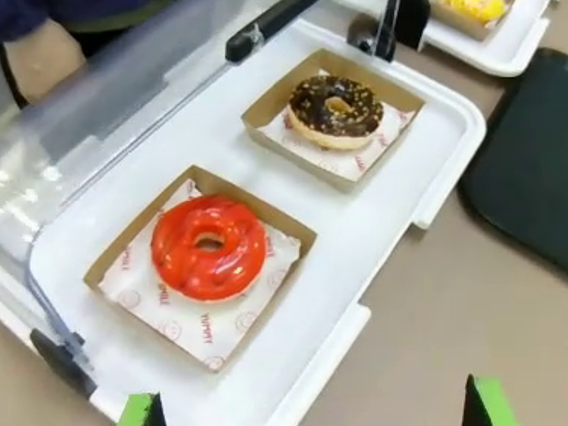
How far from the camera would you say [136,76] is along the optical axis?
314mm

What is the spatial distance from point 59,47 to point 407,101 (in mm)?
420

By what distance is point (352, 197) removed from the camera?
1.648 ft

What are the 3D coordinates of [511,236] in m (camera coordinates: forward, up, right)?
(0.489, -0.021, 0.216)

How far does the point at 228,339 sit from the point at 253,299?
0.038 m

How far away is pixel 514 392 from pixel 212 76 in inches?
13.29

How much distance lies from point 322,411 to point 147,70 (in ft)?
0.889

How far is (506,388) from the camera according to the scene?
0.409 meters

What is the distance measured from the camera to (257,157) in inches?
20.53

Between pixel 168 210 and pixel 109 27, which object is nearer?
pixel 168 210

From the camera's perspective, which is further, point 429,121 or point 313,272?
point 429,121

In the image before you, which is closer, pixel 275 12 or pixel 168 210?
pixel 275 12

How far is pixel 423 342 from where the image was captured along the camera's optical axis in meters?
0.430

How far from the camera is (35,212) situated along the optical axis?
0.879 ft

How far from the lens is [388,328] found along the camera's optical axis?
435 mm

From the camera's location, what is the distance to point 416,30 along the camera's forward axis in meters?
0.625

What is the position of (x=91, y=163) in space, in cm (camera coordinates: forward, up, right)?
(28.0, 2.7, -10.3)
